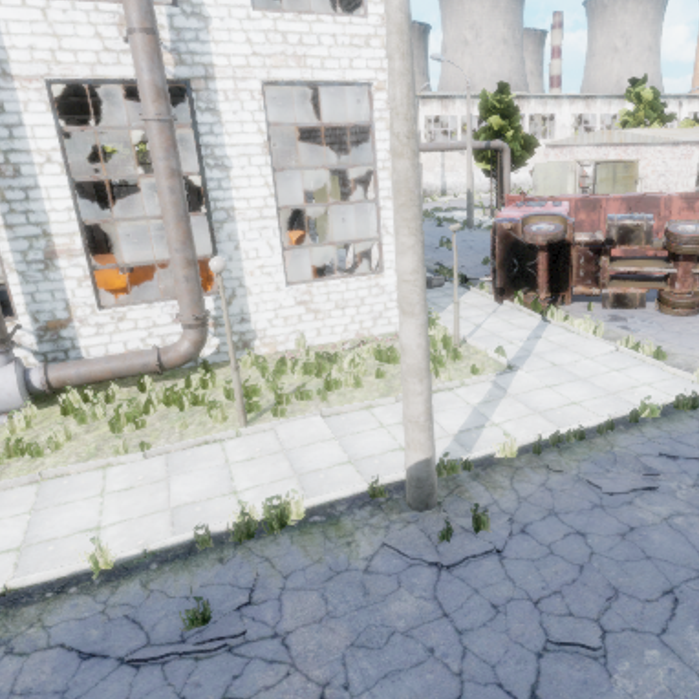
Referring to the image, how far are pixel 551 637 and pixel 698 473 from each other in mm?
4586

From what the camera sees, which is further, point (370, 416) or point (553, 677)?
point (370, 416)

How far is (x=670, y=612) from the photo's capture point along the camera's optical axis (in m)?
6.43

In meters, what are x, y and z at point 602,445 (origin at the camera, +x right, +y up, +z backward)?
(4.67, -1.77, -10.16)

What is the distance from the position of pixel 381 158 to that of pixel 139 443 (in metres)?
9.55

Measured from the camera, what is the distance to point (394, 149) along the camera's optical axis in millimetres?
7373

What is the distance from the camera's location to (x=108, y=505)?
10165 mm

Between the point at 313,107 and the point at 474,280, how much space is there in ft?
31.3

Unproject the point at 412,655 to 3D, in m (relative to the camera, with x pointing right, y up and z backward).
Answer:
(0.73, -3.39, -6.44)

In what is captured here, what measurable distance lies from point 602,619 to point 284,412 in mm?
7714

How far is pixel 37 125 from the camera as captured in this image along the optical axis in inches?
544

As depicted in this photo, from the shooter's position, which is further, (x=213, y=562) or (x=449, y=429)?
(x=449, y=429)

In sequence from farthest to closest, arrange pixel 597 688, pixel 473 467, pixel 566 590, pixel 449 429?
pixel 449 429, pixel 473 467, pixel 566 590, pixel 597 688

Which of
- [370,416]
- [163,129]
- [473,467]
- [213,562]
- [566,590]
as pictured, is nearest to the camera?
[566,590]

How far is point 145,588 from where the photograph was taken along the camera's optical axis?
813 centimetres

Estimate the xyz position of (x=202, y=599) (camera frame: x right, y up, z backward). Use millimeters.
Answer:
(-1682, -2966, -7300)

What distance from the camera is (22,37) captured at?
13.3m

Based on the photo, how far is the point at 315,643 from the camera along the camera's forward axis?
6.83 m

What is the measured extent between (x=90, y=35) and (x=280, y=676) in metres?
13.3

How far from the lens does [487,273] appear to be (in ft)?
80.4

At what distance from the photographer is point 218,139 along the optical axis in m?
14.9

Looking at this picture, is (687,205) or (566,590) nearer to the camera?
(566,590)

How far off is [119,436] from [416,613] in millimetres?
7055
